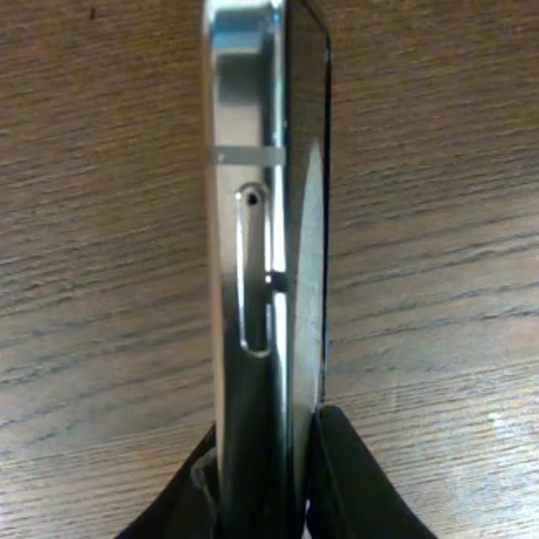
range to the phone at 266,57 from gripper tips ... 6.7cm
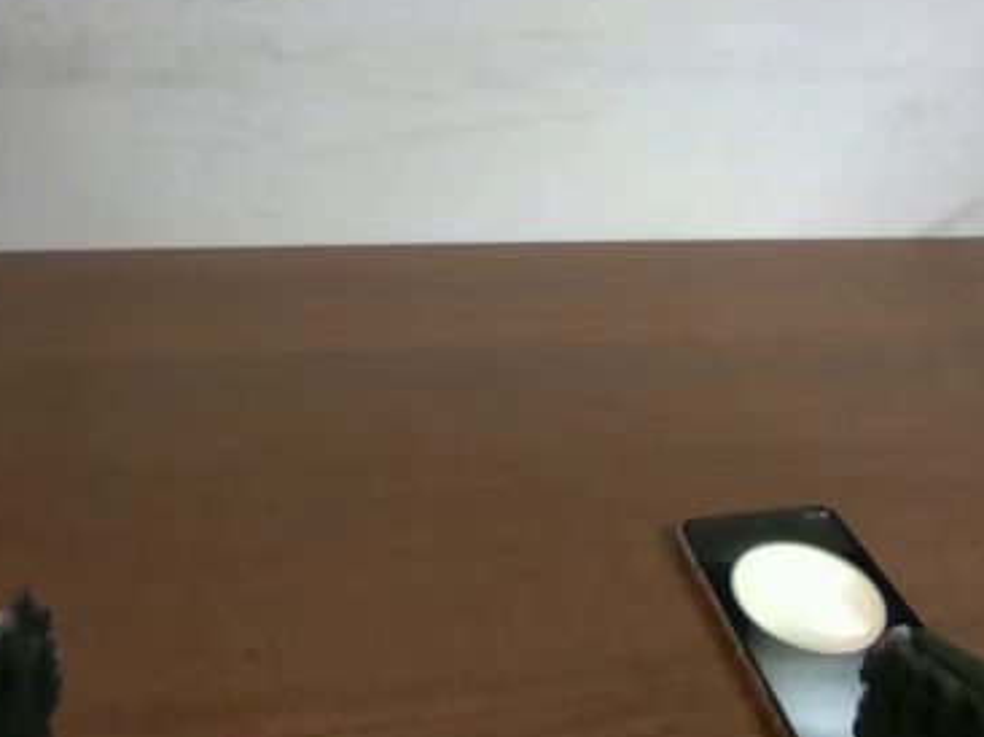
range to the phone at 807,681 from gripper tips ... 24.4cm
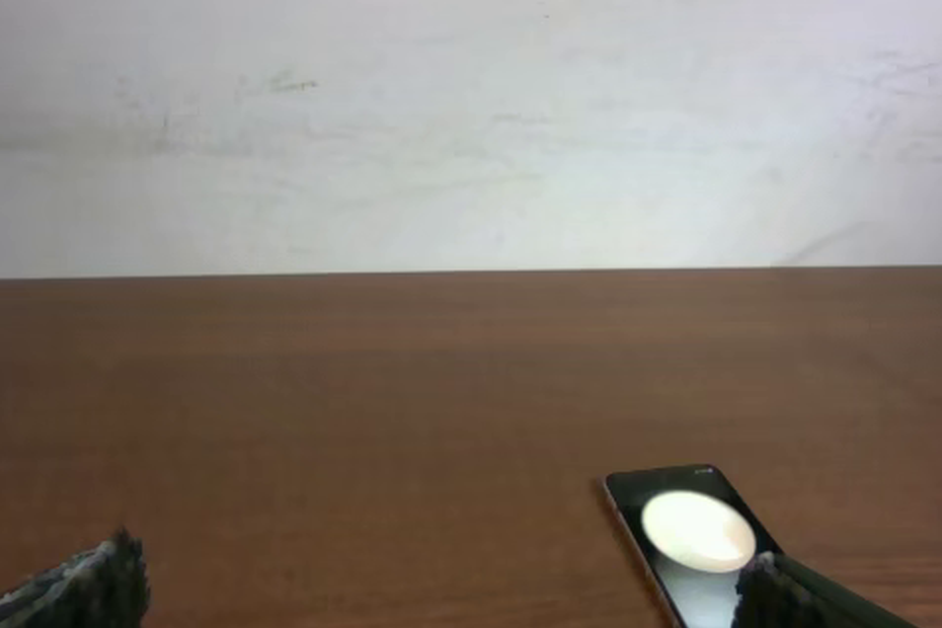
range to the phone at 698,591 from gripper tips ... 24.5cm
